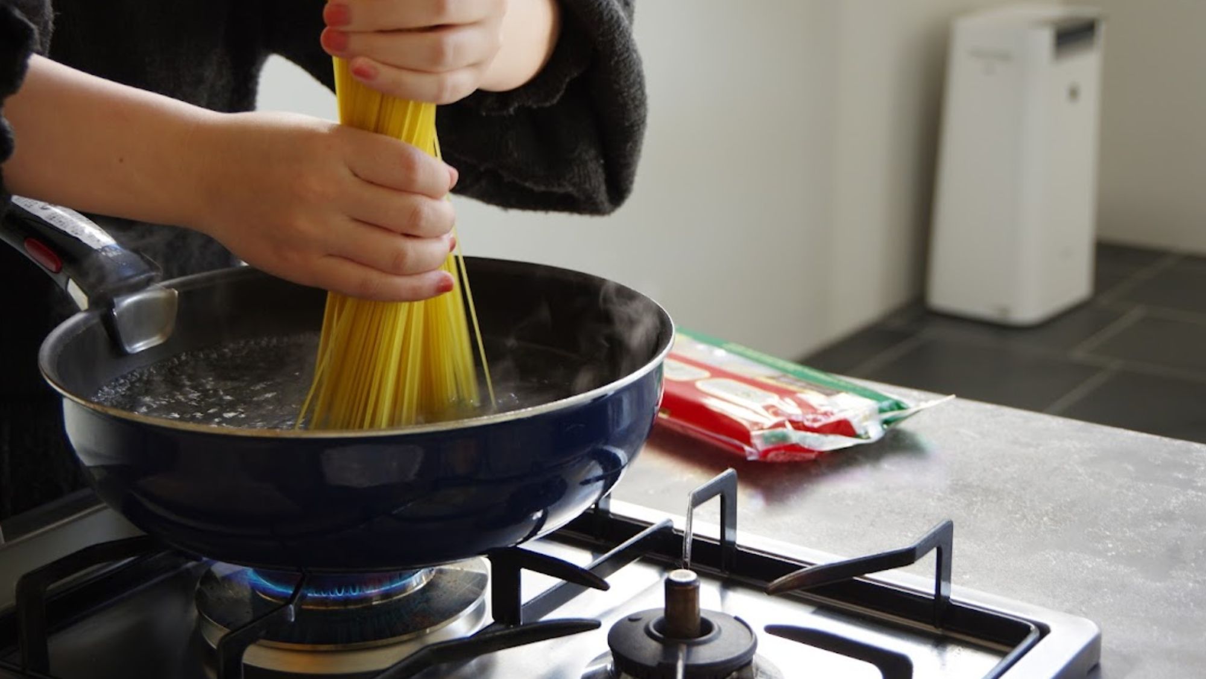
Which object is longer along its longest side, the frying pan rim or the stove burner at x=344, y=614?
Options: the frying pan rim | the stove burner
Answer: the frying pan rim
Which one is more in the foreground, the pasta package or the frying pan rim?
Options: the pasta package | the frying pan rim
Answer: the frying pan rim
